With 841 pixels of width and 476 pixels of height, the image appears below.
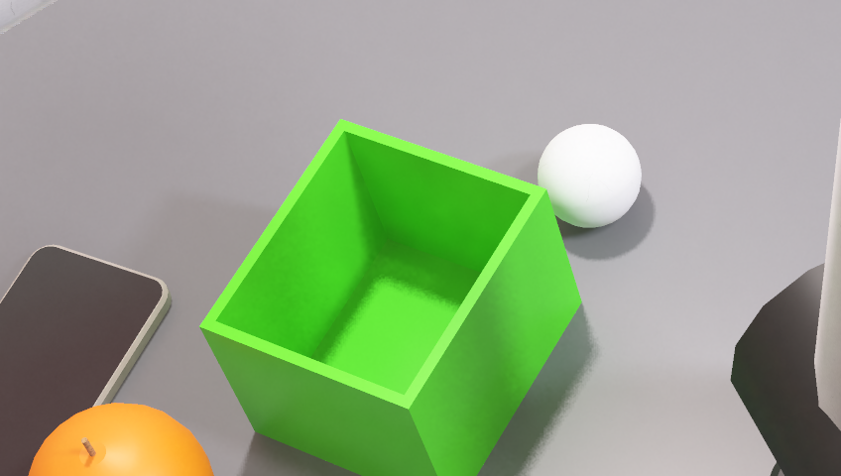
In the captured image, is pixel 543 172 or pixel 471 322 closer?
pixel 471 322

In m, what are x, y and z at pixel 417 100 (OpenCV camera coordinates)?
(-0.002, -0.060, 1.159)

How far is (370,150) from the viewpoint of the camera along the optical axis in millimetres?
1056

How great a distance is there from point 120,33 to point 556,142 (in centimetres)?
24.9

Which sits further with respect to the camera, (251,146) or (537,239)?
(251,146)

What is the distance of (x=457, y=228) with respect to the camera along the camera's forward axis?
107.2 cm

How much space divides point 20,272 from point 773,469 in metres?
0.354

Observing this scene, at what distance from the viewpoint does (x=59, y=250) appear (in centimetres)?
114.5

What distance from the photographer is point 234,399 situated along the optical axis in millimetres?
1089

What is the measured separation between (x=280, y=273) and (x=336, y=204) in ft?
0.136

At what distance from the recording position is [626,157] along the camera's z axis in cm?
107.3

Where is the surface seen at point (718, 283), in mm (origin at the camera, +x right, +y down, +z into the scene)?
(121, 18, 1068)

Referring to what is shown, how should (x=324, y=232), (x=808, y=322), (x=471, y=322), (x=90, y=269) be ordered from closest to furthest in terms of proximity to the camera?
(x=808, y=322) < (x=471, y=322) < (x=324, y=232) < (x=90, y=269)

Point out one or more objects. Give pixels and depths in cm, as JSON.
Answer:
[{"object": "ball", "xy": [590, 175], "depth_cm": 106.6}]

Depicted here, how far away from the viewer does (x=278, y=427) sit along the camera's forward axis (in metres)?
1.059

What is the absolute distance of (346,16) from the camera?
3.926 feet

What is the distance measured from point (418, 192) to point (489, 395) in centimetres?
9.2

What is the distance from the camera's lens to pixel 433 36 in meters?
1.178
